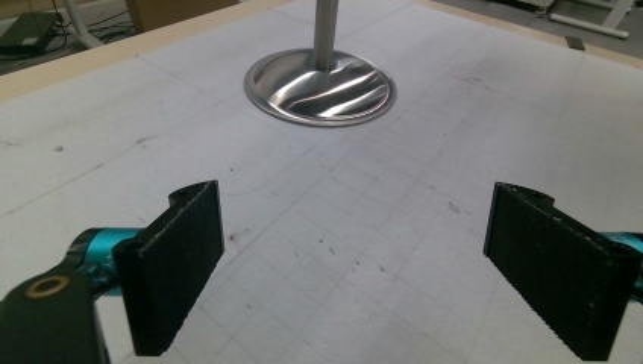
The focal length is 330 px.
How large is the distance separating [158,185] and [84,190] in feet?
0.151

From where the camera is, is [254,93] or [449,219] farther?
[254,93]

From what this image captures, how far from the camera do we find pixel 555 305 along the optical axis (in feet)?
0.232

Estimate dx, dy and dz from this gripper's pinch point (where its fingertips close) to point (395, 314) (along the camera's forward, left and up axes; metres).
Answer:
(0.057, -0.029, -0.061)

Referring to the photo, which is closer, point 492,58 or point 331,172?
point 331,172

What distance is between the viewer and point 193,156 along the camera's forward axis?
0.243m

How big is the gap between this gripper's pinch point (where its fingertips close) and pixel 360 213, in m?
0.106

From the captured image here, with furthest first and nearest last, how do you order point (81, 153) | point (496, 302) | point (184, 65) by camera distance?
point (184, 65) > point (81, 153) > point (496, 302)

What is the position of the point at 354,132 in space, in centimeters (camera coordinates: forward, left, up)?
(27.9, -2.7, 4.2)

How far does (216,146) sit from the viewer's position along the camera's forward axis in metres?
0.255

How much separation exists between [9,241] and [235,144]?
0.475ft

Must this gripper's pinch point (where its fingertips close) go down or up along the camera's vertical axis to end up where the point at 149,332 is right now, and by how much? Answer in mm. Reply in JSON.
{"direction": "down", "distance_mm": 23}

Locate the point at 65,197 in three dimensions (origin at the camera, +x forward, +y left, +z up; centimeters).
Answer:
(20.8, 16.3, -1.0)

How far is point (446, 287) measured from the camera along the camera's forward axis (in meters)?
0.184

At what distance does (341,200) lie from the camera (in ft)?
0.734

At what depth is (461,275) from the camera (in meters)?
0.190

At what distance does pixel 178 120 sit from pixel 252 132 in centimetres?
6.4

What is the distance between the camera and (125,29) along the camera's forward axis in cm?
183.1

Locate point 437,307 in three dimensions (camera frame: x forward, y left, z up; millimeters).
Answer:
(175, -62, -67)

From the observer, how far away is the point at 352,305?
17.2 cm

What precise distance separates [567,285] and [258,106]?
0.266m

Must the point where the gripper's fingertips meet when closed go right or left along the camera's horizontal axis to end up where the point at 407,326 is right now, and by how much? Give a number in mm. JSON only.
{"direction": "right", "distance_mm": 34}

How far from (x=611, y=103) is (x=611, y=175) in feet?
0.458

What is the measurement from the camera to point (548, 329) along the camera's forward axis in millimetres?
171

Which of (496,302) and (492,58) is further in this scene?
(492,58)

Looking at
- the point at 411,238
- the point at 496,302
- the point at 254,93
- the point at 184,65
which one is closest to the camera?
the point at 496,302

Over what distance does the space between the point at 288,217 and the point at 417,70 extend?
256mm
